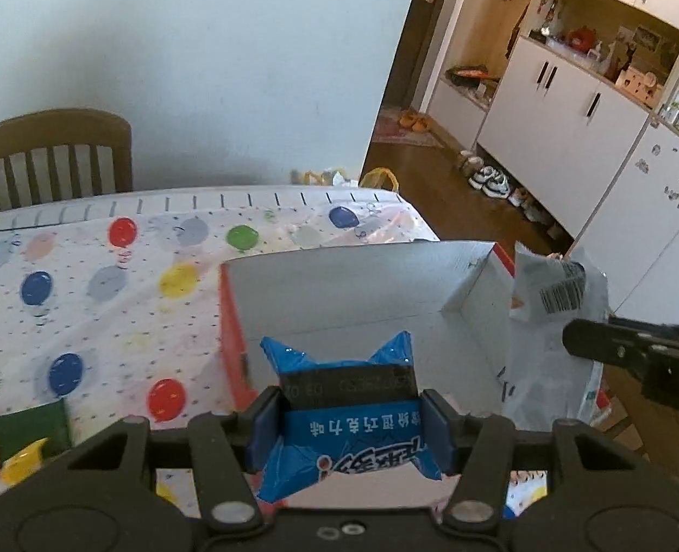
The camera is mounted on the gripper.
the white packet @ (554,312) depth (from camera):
7.9 inches.
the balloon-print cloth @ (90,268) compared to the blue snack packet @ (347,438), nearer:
The blue snack packet.
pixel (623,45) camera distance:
60.0 inches.
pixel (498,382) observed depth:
15.6 inches.
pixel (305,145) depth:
48.6 inches.
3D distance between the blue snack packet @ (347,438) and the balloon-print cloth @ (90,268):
15.4 inches.
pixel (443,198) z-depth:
84.6 inches.
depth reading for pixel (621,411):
18.7 inches.
